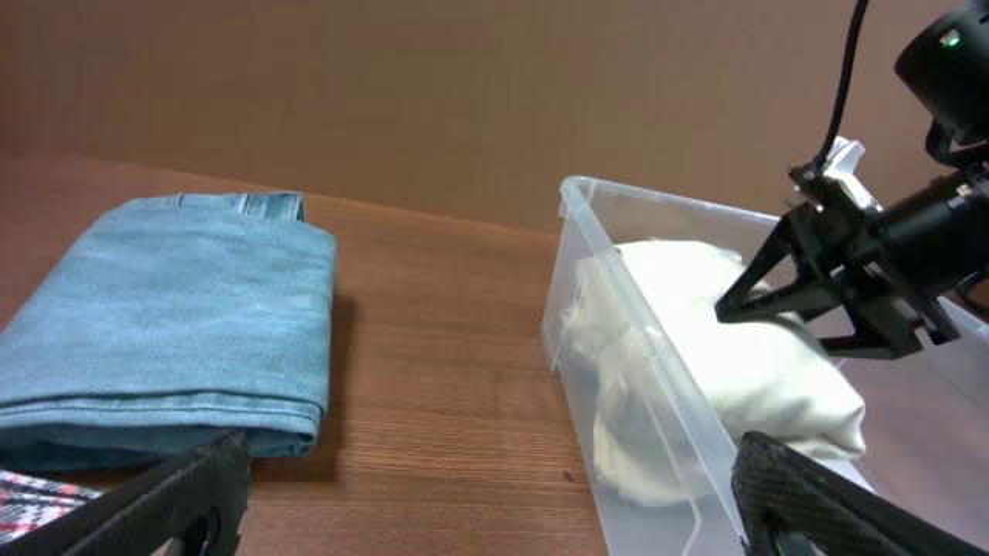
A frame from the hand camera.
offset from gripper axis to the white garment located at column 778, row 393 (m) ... right 0.160, down 0.110
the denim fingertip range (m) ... 0.258
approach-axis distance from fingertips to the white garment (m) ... 0.155
